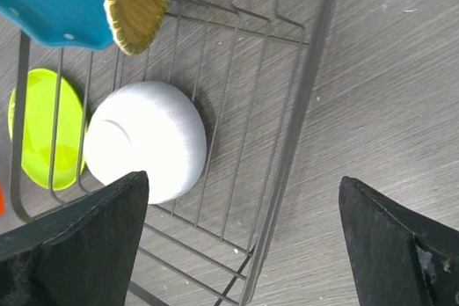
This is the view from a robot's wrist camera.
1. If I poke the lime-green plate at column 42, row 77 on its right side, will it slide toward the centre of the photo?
No
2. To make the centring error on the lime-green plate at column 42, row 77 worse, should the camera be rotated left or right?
Right
